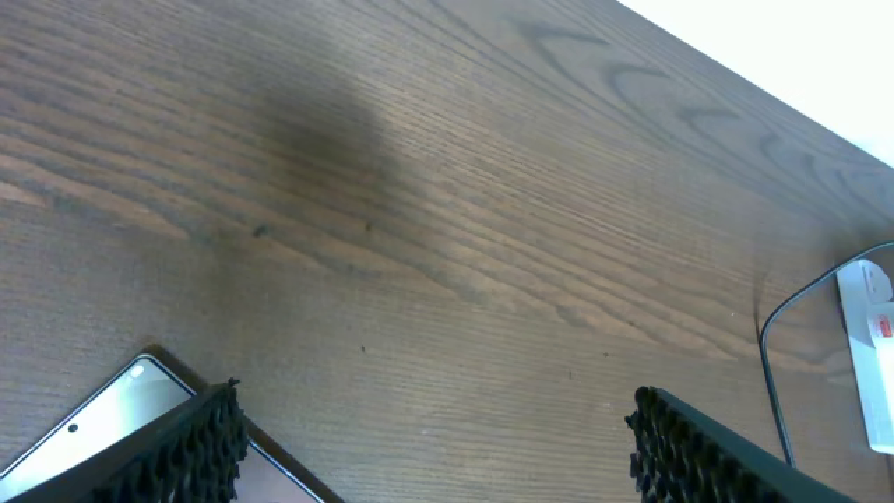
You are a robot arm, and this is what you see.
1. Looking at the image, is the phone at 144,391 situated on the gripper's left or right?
left
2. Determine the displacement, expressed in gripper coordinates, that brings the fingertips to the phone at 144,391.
left 0.137 metres, down 0.074 metres, forward 0.083 metres
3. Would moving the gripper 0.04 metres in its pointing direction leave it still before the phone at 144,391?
yep
